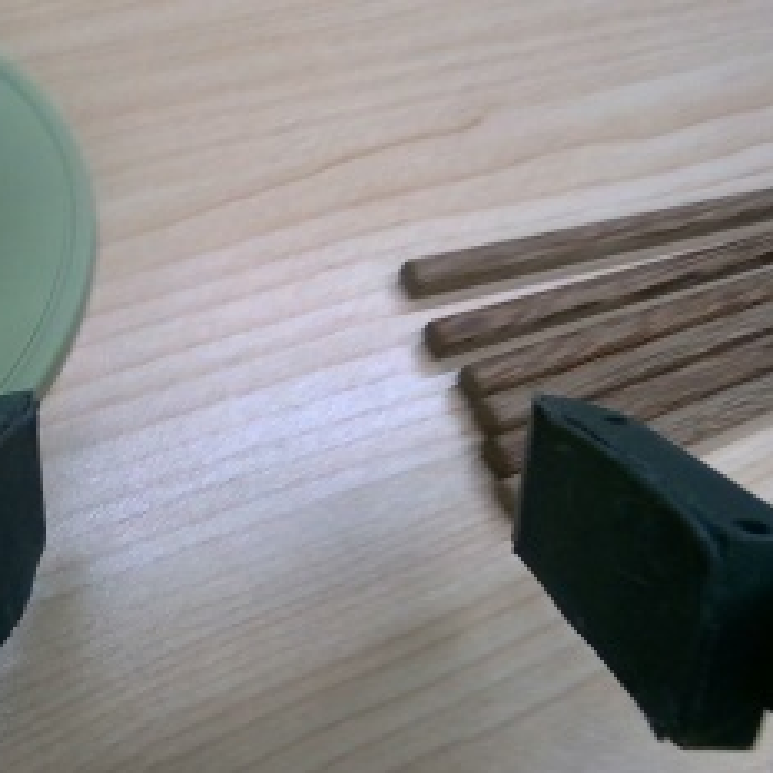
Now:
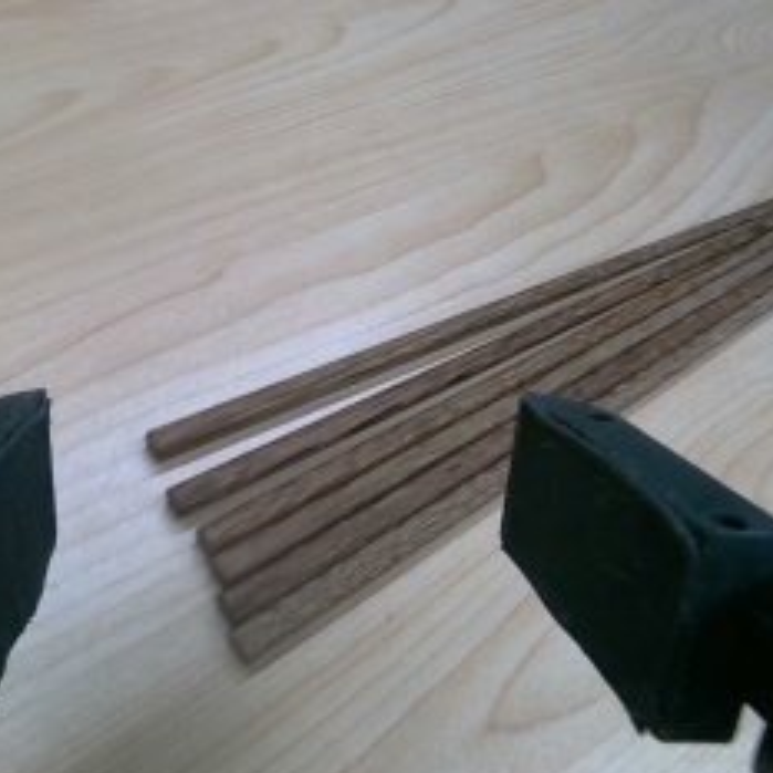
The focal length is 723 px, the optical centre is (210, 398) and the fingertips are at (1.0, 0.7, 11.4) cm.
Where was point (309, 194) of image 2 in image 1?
[580, 52]
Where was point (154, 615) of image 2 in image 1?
[407, 453]
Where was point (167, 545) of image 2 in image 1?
[423, 384]
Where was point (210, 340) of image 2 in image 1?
[469, 185]
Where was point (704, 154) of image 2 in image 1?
out of view
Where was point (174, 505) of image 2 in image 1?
[433, 343]
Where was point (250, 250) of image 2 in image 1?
[513, 101]
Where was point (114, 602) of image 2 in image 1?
[361, 433]
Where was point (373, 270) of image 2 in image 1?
[658, 136]
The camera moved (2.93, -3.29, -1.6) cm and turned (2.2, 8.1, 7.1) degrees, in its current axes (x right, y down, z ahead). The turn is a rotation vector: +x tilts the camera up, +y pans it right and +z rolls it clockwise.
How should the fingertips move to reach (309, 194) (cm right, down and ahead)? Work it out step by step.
Same point in image 1: (580, 52)
Lens distortion: small
Corrected for the turn = (580, 52) rotated by (-2.2, -8.1, -7.1) degrees = (414, 69)
Disparity in y = 69 − 194 = -125 px
Pixels from centre = 69 − 398 = -329 px
Depth = (focal length × move down − pixels from centre × move ahead) / disparity = (723 × (-3.29) − (-329) × (-1.6)) / (-125) = (-2378.67 − 526.4) / (-125) = -2905.07 / (-125) = 23.2 cm
Right of the camera = (x − centre x) × depth / focal length = (309 − 210) × 23.2 / 723 = 3.2 cm
Down from the camera = (y − centre y) × depth / focal length = (194 − 398) × 23.2 / 723 = -6.5 cm
From the fingertips = (right, down, depth) − fingertips = (3.2, -6.5, 23.2) − (1.0, 0.7, 11.4) = (2.2, -7.2, 11.8) cm
Between the fingers? no
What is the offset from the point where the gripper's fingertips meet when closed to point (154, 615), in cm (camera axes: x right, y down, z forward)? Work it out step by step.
Same point in image 1: (407, 453)
Lens distortion: small
Corrected for the turn = (407, 453) rotated by (-2.2, -8.1, -7.1) degrees = (308, 461)
Disparity in x = 308 − 154 = 154 px
Pixels from centre = 308 − 210 = 98 px
Depth = (focal length × move right − pixels from centre × move ahead) / disparity = (723 × 2.93 − 98 × (-1.6)) / 154 = (2118.39 − (-156.8)) / 154 = 2275.19 / 154 = 14.8 cm
Right of the camera = (x − centre x) × depth / focal length = (154 − 210) × 14.8 / 723 = -1.1 cm
Down from the camera = (y − centre y) × depth / focal length = (615 − 398) × 14.8 / 723 = 4.4 cm
From the fingertips = (right, down, depth) − fingertips = (-1.1, 4.4, 14.8) − (1.0, 0.7, 11.4) = (-2.1, 3.7, 3.4) cm
Between the fingers? no
